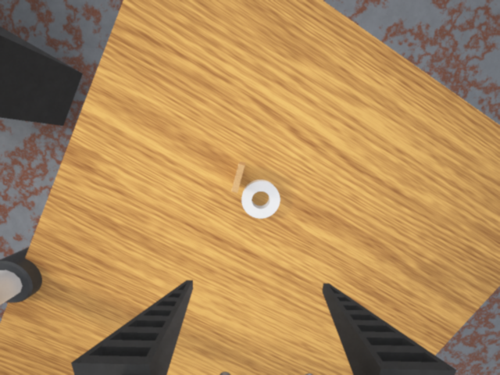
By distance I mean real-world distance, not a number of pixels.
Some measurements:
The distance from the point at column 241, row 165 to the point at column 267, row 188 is 77 millimeters.
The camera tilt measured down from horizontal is 79°.
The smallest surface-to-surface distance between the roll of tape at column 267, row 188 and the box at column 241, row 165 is 11 millimeters.
